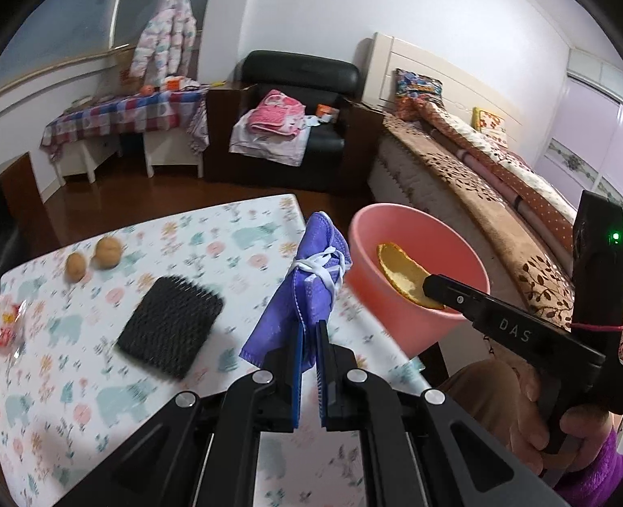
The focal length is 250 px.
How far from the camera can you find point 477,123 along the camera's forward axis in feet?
5.00

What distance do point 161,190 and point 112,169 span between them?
65.9 centimetres

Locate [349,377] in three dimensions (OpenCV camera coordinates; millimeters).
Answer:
(12, 38, 69)

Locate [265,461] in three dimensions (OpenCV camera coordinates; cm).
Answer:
(-3.5, 15.9, 14.1)

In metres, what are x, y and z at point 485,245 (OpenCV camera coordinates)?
(0.462, -0.027, 0.548)

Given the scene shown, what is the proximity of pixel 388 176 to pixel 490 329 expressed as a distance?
1163 mm

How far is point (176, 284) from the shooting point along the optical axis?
0.23 meters

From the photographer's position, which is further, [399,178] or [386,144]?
[386,144]

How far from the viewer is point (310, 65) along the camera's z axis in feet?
4.34

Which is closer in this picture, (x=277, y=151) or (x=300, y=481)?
(x=300, y=481)

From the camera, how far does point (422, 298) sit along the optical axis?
0.18 metres

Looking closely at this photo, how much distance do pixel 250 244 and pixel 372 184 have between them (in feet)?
3.83

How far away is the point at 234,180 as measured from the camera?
1.31 m

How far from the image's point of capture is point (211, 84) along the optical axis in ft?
3.92

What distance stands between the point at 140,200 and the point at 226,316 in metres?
1.30

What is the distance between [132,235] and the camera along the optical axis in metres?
0.27

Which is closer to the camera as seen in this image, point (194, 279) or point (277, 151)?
point (194, 279)

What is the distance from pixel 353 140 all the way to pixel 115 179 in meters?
1.52

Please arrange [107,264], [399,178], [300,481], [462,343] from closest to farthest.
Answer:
[300,481] < [107,264] < [462,343] < [399,178]

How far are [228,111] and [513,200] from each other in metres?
1.29

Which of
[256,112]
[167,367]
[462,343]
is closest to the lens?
[167,367]

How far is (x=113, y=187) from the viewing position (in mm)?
1180

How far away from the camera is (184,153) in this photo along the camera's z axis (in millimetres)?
1234
